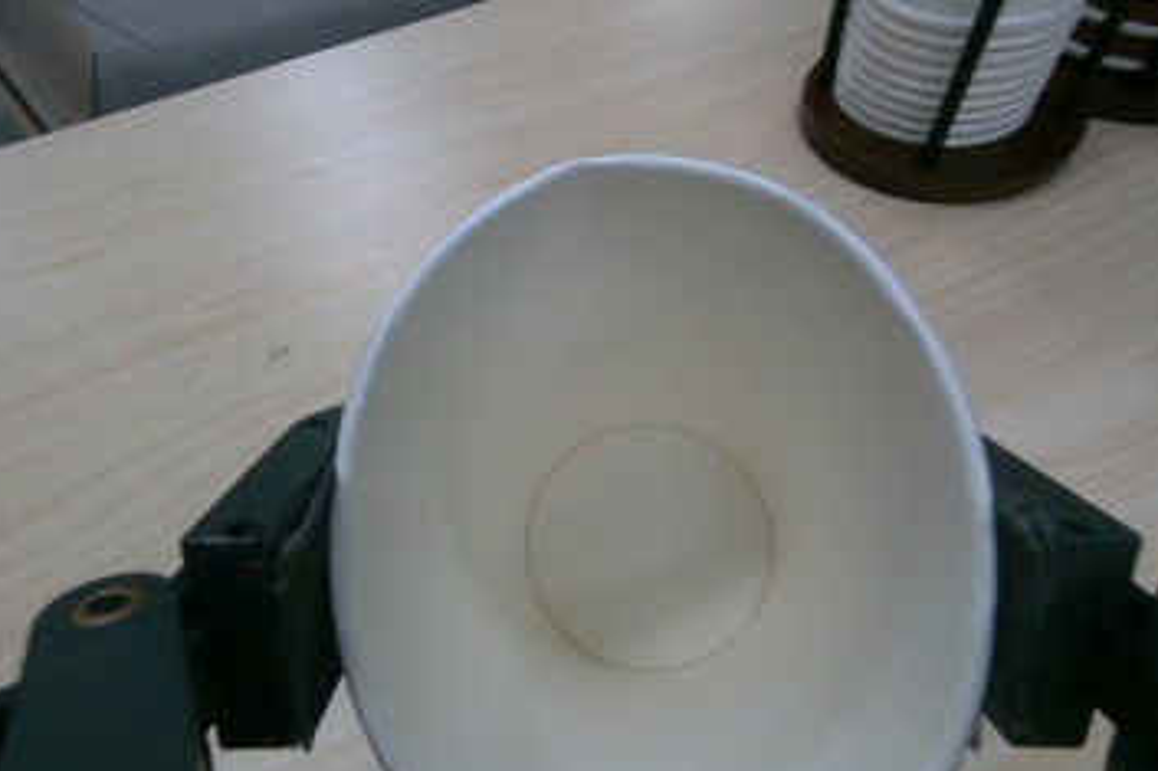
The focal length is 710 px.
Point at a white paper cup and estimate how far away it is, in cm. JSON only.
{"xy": [657, 529], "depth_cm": 13.4}
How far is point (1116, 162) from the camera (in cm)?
27.4
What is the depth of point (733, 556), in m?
0.129
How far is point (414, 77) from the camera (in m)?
0.354
